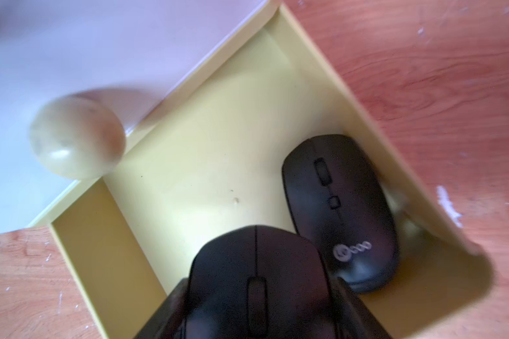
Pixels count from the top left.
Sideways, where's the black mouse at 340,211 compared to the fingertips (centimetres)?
right: 4.5 centimeters
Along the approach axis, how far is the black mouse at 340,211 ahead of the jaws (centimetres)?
4.4 centimeters
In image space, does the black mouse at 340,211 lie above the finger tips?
yes
